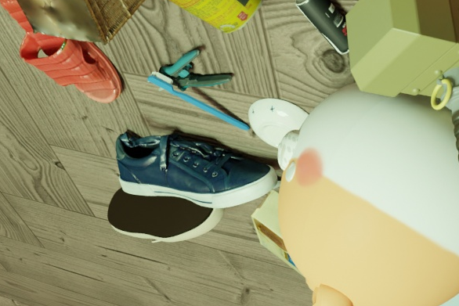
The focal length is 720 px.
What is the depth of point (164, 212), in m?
1.202
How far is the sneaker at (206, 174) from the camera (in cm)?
110.2
